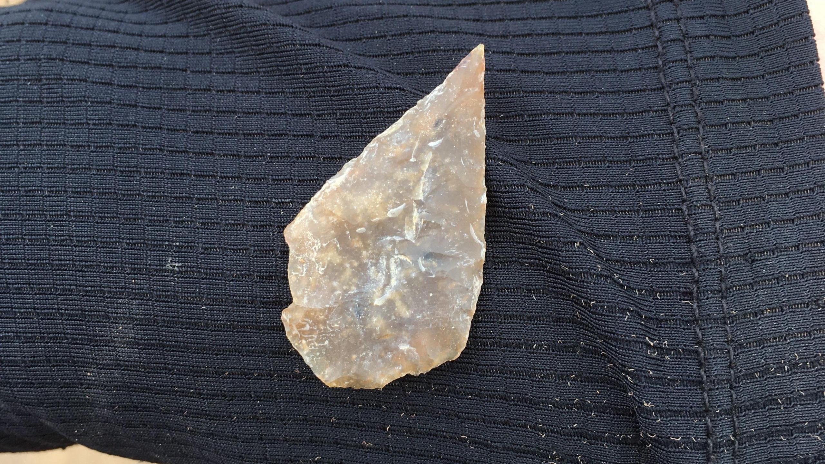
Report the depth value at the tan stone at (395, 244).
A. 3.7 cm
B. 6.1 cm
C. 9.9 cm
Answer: C
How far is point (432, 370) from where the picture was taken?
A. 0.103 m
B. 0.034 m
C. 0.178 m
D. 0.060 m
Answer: A
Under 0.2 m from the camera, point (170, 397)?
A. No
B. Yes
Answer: B
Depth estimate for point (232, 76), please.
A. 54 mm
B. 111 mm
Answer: B
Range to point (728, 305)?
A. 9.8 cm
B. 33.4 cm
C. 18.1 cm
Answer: A
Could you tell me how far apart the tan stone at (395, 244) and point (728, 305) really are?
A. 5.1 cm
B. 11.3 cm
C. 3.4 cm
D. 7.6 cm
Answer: A
